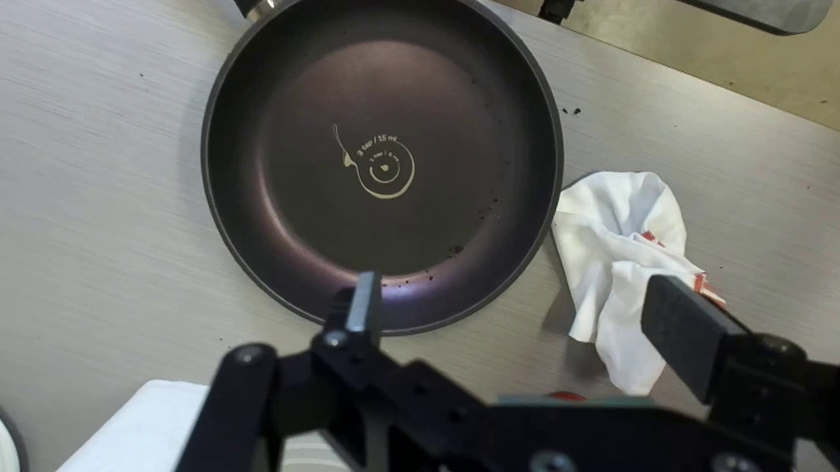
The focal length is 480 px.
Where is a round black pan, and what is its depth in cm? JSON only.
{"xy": [383, 139], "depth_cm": 47.7}
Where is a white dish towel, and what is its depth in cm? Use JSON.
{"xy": [617, 227], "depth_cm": 48.3}
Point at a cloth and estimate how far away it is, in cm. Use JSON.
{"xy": [138, 441], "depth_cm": 43.3}
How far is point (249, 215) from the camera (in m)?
0.48
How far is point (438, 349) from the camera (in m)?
0.53
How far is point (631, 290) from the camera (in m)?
0.45
